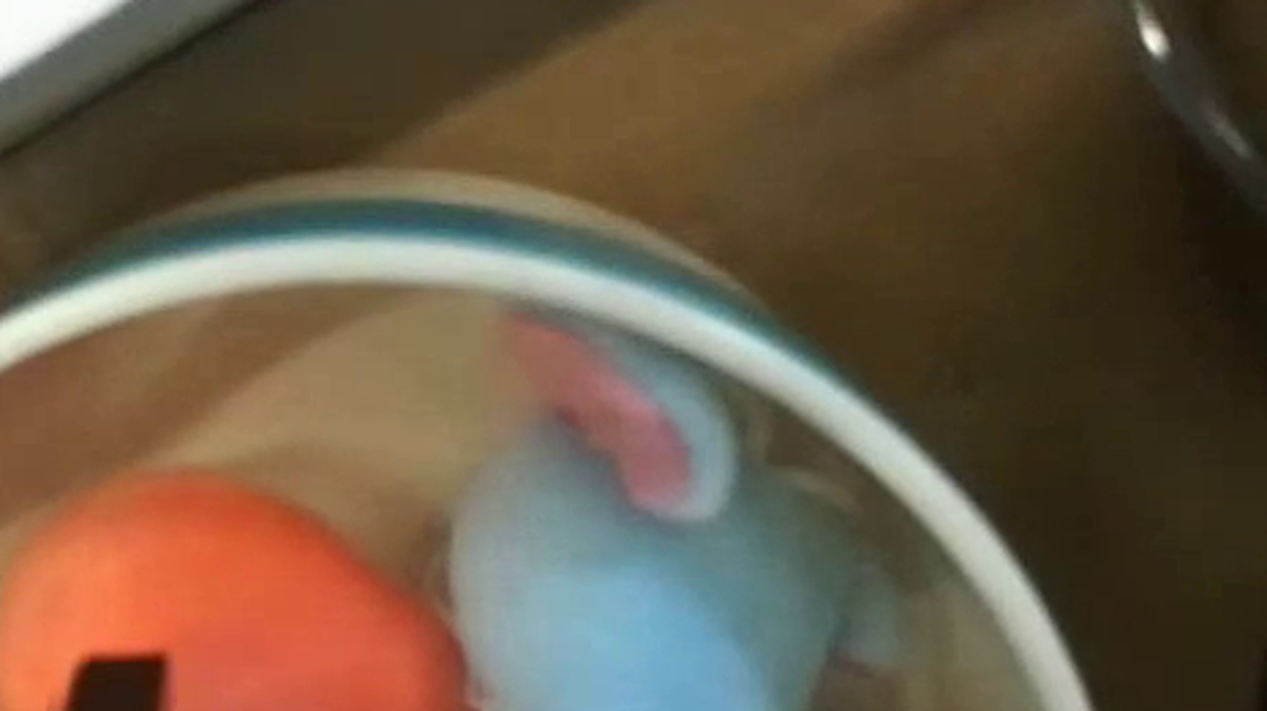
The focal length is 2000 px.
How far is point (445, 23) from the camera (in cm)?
20.6
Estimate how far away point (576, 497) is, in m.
0.173
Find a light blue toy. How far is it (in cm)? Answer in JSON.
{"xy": [668, 587], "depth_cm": 17.1}
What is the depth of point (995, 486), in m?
0.214
